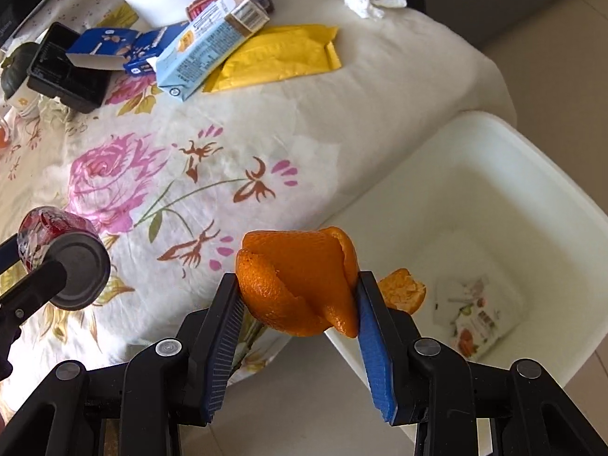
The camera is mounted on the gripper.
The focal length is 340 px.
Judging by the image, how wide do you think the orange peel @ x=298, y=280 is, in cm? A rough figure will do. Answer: 4 cm
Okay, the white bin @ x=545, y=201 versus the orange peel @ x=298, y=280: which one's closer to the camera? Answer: the orange peel
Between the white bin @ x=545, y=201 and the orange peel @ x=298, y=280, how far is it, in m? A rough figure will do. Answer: 0.26 m
